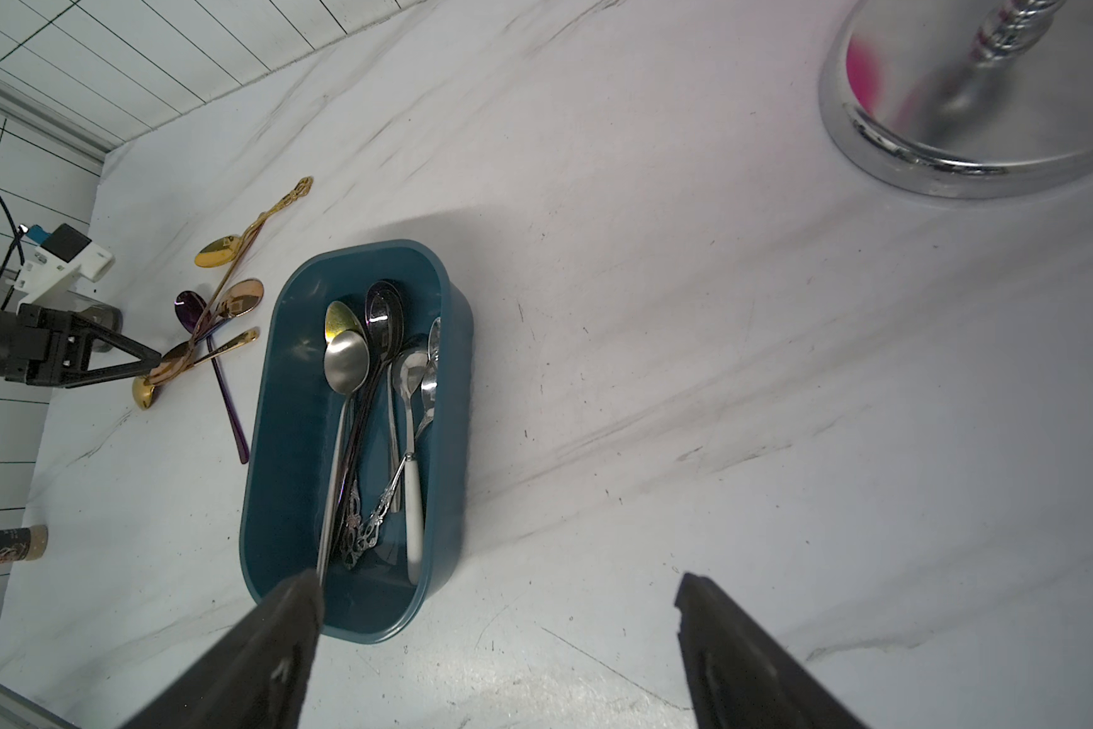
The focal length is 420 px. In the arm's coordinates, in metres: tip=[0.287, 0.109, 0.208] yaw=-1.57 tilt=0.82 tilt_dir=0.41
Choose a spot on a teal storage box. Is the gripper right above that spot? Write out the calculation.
Teal storage box: at (283, 438)
Going straight down, the gripper lands at: (618, 527)
Error right in the picture ≈ -0.250 m
Error up in the picture ≈ 0.056 m
Picture right, in the arm's axes = (cos(yaw), sin(yaw)) = (cos(-1.57), sin(-1.57)) = (0.001, -1.000)
Picture up, in the arm's axes = (-sin(yaw), cos(yaw)) = (1.000, 0.001)
Move = error right × picture right + error up × picture up = -0.250 × (0.001, -1.000) + 0.056 × (1.000, 0.001) = (0.056, 0.250) m
Goal = tip + move = (0.287, 0.109) + (0.056, 0.250) = (0.343, 0.359) m
Distance to move = √(0.056² + 0.250²) = 0.256 m
Lined up (within 0.02 m)? 0.256 ≥ 0.02, so no
